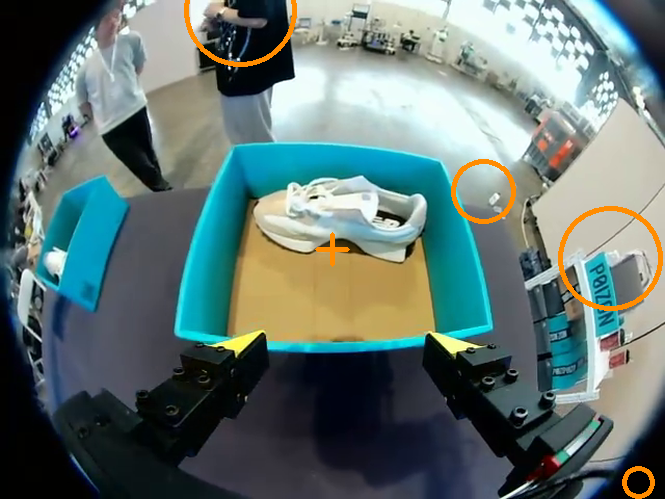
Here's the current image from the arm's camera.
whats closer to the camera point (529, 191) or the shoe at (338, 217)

The shoe at (338, 217).

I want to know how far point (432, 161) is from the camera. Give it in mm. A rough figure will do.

About 347 mm.

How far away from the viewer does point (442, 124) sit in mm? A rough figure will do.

About 2379 mm.

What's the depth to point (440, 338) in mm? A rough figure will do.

About 101 mm.

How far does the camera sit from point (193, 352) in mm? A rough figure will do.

About 68 mm.

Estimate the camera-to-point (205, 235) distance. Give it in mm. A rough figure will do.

About 235 mm.

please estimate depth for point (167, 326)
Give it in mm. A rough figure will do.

About 279 mm.

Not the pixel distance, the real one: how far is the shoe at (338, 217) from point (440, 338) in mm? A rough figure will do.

About 233 mm.

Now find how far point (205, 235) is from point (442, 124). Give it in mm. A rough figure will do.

About 3138 mm.

